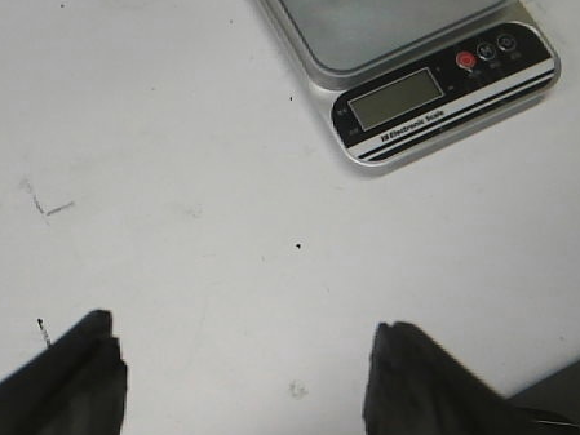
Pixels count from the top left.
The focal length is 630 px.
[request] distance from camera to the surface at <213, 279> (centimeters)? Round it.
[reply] 36 centimeters
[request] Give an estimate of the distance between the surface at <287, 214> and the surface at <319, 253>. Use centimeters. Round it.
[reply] 3 centimeters
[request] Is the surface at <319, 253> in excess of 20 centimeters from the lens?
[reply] Yes
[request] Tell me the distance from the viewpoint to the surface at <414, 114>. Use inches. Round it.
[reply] 15 inches
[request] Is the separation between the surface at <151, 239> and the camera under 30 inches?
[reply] Yes
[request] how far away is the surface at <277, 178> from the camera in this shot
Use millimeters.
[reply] 383 millimeters
